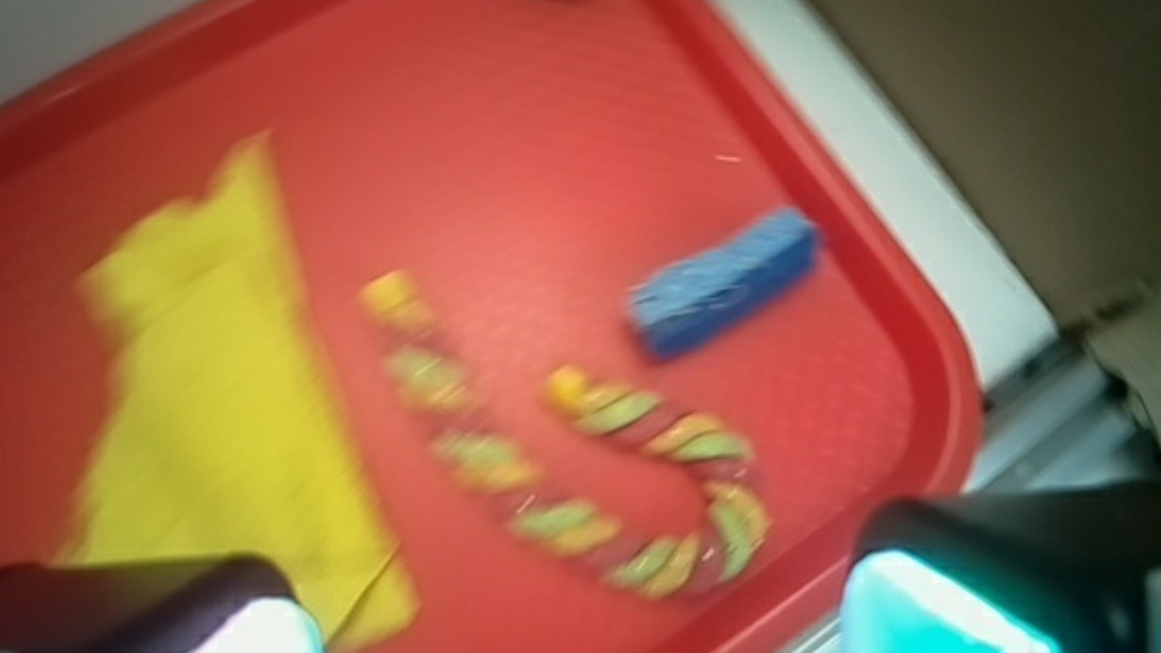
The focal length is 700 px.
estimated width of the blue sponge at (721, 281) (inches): 1.1
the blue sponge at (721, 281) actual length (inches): 2.9
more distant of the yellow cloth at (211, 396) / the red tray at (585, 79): red tray
